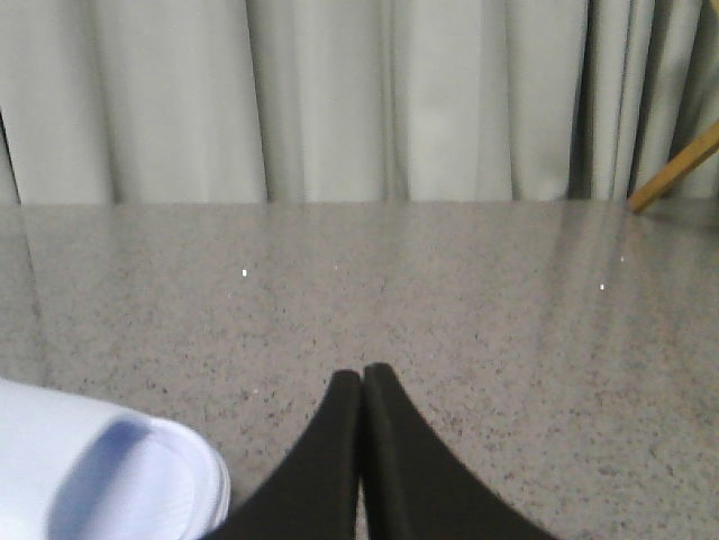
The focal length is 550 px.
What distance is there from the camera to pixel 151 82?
572mm

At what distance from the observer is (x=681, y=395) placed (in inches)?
11.62

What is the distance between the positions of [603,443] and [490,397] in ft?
0.186

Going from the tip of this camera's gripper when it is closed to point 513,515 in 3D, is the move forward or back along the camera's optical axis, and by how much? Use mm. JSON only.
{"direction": "back", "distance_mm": 53}

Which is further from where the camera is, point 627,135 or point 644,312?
point 627,135

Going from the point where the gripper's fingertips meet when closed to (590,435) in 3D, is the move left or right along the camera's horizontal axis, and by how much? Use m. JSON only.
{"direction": "right", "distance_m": 0.107}

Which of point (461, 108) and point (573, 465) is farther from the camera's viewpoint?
point (461, 108)

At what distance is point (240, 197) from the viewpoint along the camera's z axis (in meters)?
0.621

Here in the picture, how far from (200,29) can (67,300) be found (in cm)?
30.8

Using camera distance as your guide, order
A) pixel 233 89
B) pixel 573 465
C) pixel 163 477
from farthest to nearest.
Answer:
pixel 233 89
pixel 573 465
pixel 163 477

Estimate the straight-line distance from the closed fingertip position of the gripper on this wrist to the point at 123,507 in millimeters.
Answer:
129

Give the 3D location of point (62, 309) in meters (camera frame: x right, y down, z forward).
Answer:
(-0.203, 0.035, 0.374)

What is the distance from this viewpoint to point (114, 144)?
0.596 metres

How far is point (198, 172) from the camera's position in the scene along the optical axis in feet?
2.002

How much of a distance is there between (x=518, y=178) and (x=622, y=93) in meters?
0.135

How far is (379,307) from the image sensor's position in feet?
1.265

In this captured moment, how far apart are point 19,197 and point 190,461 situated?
1.719ft

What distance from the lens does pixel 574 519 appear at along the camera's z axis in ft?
0.712

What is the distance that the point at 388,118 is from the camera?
0.600 metres

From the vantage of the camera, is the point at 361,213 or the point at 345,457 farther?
the point at 361,213

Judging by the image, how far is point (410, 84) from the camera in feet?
1.910

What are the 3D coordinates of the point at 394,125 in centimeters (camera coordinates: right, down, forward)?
(3.4, -14.6, 60.5)

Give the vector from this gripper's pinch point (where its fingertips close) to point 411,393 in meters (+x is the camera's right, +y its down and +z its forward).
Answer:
(0.025, 0.040, 0.175)

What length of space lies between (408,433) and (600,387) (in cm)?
25.1

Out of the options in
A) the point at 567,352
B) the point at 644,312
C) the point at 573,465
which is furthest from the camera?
the point at 644,312

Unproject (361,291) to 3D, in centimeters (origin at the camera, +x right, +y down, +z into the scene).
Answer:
(-0.2, 2.5, 40.9)
